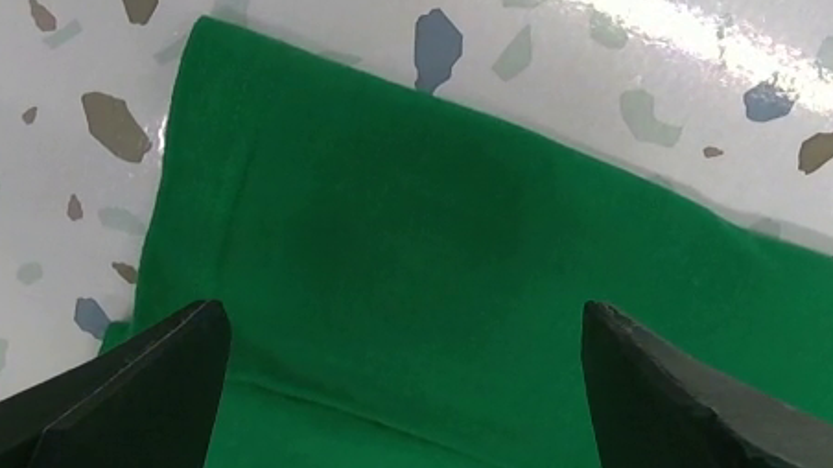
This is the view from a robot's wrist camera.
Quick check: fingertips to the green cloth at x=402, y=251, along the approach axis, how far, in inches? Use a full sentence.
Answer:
Only counting the approach direction, the green cloth at x=402, y=251 is forward of the fingertip plane by 1.4 in.
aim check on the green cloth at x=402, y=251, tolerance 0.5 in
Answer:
No.
